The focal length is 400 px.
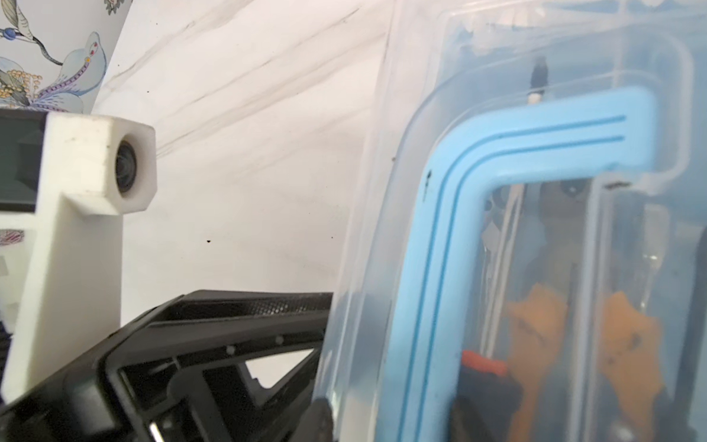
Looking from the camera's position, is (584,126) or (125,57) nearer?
(584,126)

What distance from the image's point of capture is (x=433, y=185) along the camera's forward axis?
101mm

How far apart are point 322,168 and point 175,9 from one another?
1.074 ft

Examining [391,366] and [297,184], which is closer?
[391,366]

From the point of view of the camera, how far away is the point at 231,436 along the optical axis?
5.65 inches

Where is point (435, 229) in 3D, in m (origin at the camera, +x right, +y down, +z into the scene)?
(0.021, 0.002, 0.099)

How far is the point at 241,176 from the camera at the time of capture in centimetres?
34.6

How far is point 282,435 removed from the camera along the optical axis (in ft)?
0.47

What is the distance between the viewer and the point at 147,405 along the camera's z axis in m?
0.13

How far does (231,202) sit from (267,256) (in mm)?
67

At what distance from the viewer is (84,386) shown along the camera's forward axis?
0.12 metres

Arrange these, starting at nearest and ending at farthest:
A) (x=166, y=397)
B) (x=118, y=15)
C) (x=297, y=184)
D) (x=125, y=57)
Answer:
(x=166, y=397) < (x=297, y=184) < (x=125, y=57) < (x=118, y=15)

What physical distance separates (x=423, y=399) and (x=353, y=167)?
0.20 metres

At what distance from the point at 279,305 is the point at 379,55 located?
197mm

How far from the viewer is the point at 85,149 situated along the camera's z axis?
0.441 ft

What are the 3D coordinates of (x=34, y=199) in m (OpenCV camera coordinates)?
(-0.099, -0.007, 0.134)

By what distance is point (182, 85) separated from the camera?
17.03 inches

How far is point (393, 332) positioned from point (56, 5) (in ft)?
2.15

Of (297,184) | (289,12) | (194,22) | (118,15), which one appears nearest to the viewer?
(297,184)

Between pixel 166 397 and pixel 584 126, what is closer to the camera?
pixel 584 126

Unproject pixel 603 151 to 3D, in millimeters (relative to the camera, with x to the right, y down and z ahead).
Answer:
(56, -15, 83)

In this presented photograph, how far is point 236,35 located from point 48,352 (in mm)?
334

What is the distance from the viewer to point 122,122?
0.14 m
